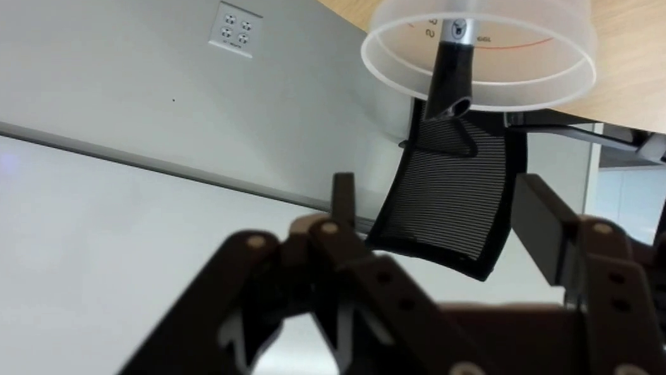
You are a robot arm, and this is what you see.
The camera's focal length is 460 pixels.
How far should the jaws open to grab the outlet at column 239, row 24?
It measures about 12.0 centimetres.
